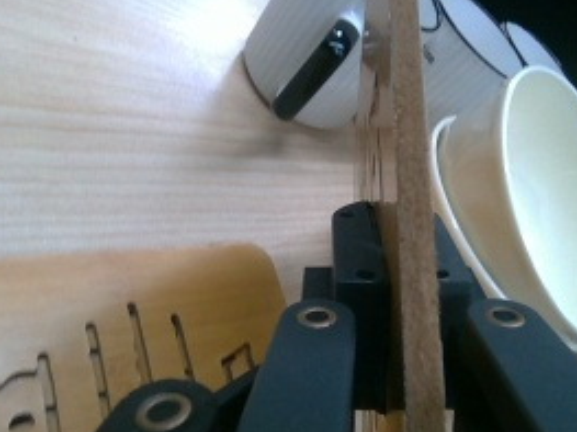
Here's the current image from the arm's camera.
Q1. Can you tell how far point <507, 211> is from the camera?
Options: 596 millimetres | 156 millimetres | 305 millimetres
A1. 156 millimetres

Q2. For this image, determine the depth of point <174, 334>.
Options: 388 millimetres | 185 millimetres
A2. 185 millimetres

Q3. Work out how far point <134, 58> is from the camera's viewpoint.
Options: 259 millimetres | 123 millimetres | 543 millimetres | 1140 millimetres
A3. 259 millimetres

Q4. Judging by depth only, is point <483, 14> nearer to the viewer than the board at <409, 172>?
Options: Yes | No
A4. No

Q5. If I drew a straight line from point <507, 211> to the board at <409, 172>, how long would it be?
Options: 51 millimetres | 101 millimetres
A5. 101 millimetres

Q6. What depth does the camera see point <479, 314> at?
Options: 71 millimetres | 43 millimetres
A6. 71 millimetres

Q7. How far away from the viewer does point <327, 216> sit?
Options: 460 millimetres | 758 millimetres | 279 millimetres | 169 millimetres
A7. 279 millimetres

